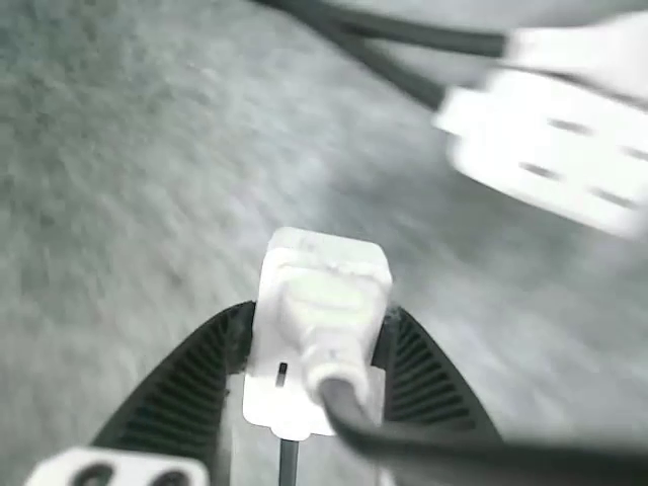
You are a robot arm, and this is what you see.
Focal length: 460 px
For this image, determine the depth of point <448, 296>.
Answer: Around 162 millimetres
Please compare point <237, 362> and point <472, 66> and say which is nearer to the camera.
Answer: Point <237, 362>
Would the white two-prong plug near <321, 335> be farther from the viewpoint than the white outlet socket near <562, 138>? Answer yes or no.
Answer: No
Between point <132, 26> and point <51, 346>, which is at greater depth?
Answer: Point <51, 346>
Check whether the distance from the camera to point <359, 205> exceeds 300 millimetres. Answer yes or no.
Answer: No
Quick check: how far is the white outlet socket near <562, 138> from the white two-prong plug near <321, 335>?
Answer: Around 85 millimetres
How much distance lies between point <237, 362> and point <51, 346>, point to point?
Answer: Around 105 millimetres
